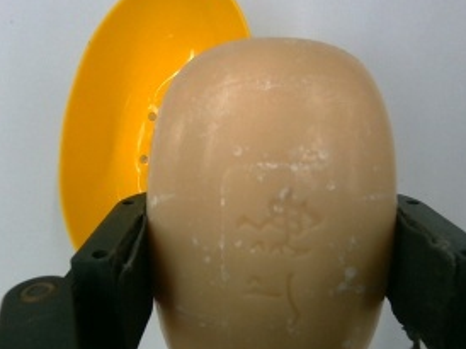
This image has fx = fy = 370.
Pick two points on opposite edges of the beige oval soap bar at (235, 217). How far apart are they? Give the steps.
Physical span ≈ 5.5 cm
Opposite edges: (148, 217), (393, 217)
Span in the image = 393 - 148 = 245 px
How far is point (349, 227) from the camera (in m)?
0.075
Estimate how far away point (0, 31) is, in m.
0.210
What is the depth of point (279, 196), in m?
0.071
